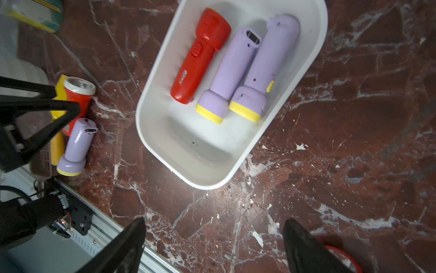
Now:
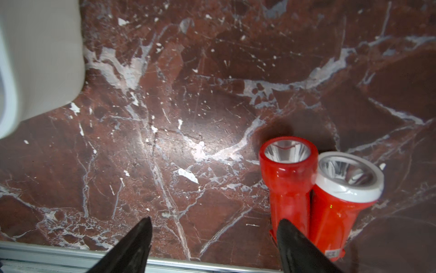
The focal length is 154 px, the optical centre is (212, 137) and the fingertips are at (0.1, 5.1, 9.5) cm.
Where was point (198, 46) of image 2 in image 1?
[300, 175]
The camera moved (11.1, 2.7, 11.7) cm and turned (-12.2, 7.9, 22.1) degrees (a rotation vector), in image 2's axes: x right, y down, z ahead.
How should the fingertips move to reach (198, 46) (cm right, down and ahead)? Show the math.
Match in image 1: (300, 175)
Lens distortion: small
Corrected for the turn = (300, 175) rotated by (12.2, -7.9, -22.1) degrees = (275, 112)
Shift in x = 275 − 198 = 77 px
Pixels from centre = 275 − 212 = 63 px
Depth = (focal length × move right − pixels from centre × move ahead) / shift = (154 × 11.1 − 63 × 11.7) / 77 = (1709.4 − 737.1) / 77 = 972.3 / 77 = 12.6 cm
Right of the camera ≈ -1.1 cm
Down from the camera ≈ -6.9 cm
From the fingertips = (right, down, depth) − fingertips = (-1.1, -6.9, 12.6) − (0.1, 5.1, 9.5) = (-1.2, -12.0, 3.1) cm
If I closed now, would that point be between the fingertips? no
